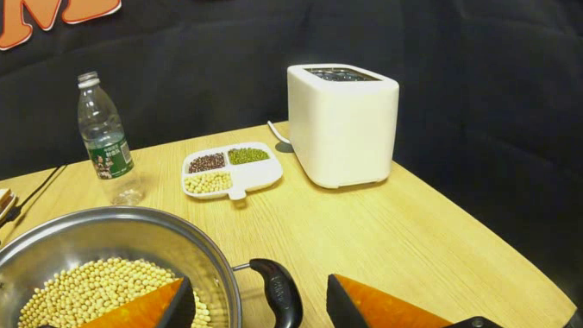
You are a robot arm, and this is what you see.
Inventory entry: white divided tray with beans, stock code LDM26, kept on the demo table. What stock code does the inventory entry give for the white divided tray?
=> The stock code given for the white divided tray is LDM26.
Let me know how far beyond the point at x=352, y=225 the point at x=228, y=3 sits along the viewing direction.
=> by 25 centimeters
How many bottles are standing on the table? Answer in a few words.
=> One bottle
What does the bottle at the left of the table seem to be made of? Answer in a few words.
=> Clear plastic
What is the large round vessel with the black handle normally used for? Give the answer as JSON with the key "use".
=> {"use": "cooking food"}
which one closer to camera, the point at x=441, y=249 or the point at x=65, y=88?
=> The point at x=441, y=249, it seems.
For the log: distance between the point at x=135, y=74 and the wide steel pot at x=81, y=243?
=> Somewhere around 51 centimeters.
